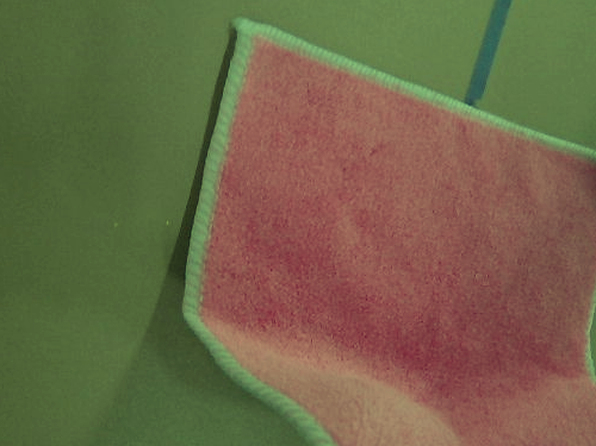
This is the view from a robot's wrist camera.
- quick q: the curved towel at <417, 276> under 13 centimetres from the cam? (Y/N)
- N
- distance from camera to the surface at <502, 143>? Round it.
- 29 centimetres
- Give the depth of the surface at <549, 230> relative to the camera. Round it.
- 30 centimetres
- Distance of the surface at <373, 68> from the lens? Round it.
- 26 centimetres
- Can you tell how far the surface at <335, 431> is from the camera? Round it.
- 17 centimetres
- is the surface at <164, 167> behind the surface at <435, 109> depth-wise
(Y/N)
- N
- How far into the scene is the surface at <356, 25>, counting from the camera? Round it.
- 25 centimetres
